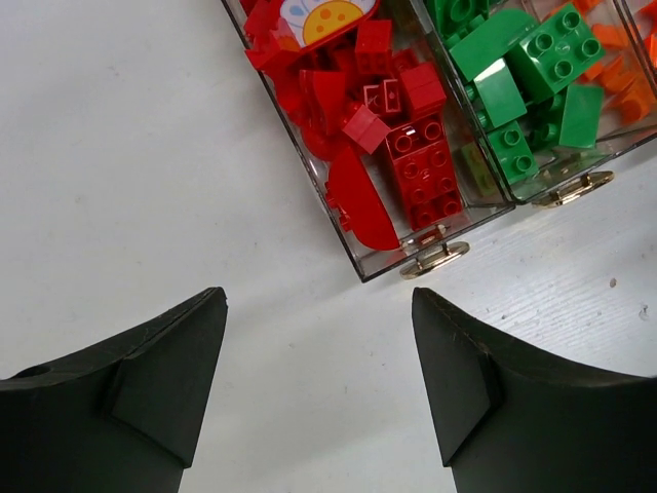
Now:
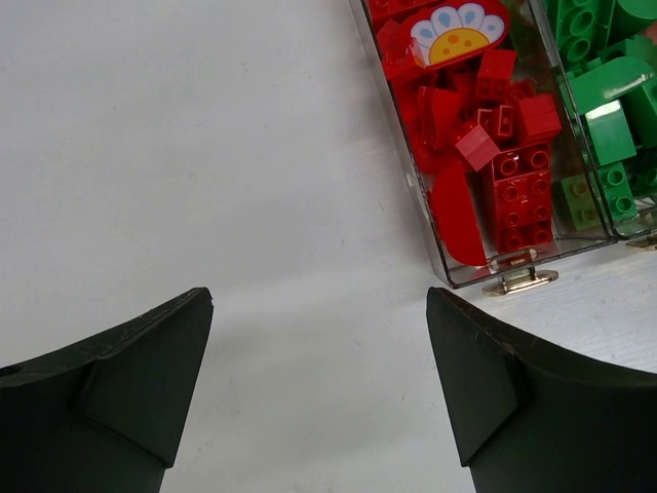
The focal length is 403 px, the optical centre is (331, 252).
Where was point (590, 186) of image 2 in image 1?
[483, 154]
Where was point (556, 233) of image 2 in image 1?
[468, 200]
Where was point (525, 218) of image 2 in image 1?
[431, 192]
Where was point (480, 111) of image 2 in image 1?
[366, 88]
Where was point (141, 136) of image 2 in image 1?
[11, 164]
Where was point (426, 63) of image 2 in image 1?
[301, 44]
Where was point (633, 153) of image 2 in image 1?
[524, 111]
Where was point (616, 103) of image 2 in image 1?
[501, 61]
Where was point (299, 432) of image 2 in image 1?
[248, 445]
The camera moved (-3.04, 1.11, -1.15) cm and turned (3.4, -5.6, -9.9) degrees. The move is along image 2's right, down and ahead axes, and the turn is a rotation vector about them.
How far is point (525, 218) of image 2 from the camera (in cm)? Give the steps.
In image 1: (431, 192)
Lens distortion: small
With the camera's turn undone = (431, 192) rotated by (-3.4, 5.6, 9.9) degrees = (480, 237)
Disparity in x = 480 − 525 = -45 px
Pixels from centre = 480 − 331 = 149 px
Depth = (focal length × move right − pixels from centre × move ahead) ÷ disparity = (403 × (-3.04) − 149 × (-1.15)) ÷ (-45) = (-1225.12 − (-171.35)) ÷ (-45) = -1053.77 ÷ (-45) = 23.4 cm
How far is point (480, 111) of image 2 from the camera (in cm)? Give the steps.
In image 1: (366, 88)
Lens distortion: small
With the camera's turn undone = (366, 88) rotated by (-3.4, 5.6, 9.9) degrees = (430, 124)
Disparity in x = 430 − 480 = -50 px
Pixels from centre = 430 − 331 = 99 px
Depth = (focal length × move right − pixels from centre × move ahead) ÷ disparity = (403 × (-3.04) − 99 × (-1.15)) ÷ (-50) = (-1225.12 − (-113.85)) ÷ (-50) = -1111.27 ÷ (-50) = 22.2 cm
